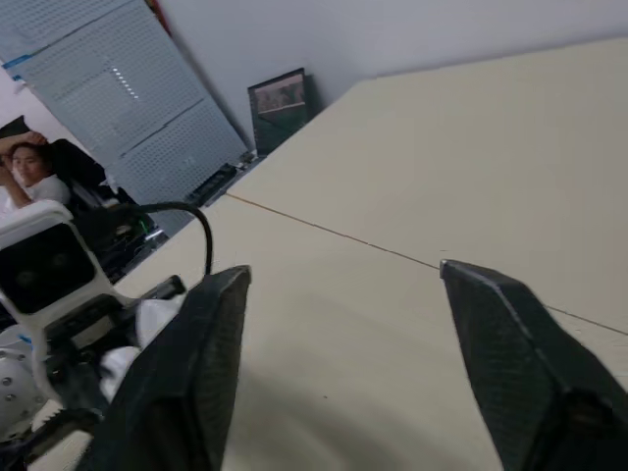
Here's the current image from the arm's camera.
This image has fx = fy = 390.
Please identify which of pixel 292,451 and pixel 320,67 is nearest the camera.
pixel 292,451
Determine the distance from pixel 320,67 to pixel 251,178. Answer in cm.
40.9
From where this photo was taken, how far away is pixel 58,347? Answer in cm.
19.7
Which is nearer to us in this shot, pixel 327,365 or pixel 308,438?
pixel 308,438
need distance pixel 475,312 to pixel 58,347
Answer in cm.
21.0
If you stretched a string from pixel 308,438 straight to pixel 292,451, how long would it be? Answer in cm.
1.4
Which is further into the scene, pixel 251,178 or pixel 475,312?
pixel 251,178
